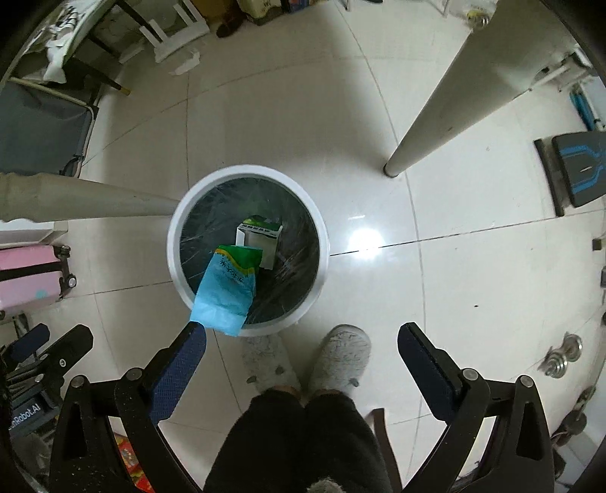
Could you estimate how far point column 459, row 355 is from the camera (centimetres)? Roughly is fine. About 54 cm.
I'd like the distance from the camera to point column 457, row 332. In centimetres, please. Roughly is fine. About 54 cm.
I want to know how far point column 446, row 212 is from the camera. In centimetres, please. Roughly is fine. About 52 cm.
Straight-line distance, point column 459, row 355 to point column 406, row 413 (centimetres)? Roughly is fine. About 25 cm.
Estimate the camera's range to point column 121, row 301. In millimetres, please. About 634 mm.
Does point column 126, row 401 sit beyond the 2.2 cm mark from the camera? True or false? True.
